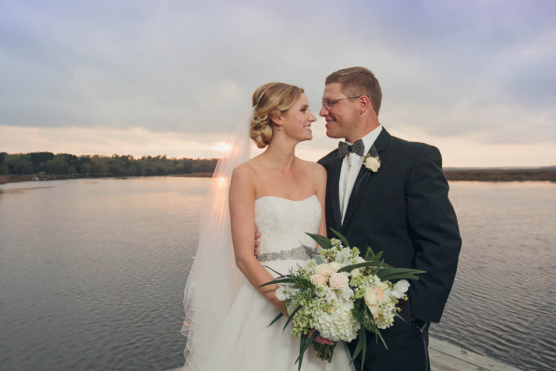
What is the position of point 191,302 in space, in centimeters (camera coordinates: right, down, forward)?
(-78, 105, 376)

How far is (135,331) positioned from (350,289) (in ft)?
30.5

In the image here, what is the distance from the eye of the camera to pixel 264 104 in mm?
3375

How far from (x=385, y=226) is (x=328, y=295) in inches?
32.9

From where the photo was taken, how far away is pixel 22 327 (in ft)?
35.4

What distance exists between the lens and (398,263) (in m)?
3.00

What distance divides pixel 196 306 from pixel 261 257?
2.86 feet

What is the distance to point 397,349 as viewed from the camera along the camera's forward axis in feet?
9.42

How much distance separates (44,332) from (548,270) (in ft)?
55.3

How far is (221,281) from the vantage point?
3705 mm

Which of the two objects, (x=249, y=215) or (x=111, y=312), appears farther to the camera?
(x=111, y=312)

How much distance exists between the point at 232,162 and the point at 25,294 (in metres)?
12.9

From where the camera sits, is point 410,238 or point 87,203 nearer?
point 410,238

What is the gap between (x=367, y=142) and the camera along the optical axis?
330cm

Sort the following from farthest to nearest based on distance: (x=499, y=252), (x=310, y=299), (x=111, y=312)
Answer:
(x=499, y=252), (x=111, y=312), (x=310, y=299)

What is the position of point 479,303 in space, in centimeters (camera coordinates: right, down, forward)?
(574, 336, 1232)

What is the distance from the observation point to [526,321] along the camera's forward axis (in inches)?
434

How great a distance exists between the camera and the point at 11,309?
12.0 meters

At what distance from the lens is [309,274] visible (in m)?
2.54

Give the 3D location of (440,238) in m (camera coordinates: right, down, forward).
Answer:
(1.08, 0.35, 2.87)

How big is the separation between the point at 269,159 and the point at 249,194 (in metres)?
0.42

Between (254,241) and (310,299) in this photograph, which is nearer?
(310,299)

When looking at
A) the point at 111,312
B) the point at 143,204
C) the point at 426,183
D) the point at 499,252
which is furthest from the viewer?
the point at 143,204
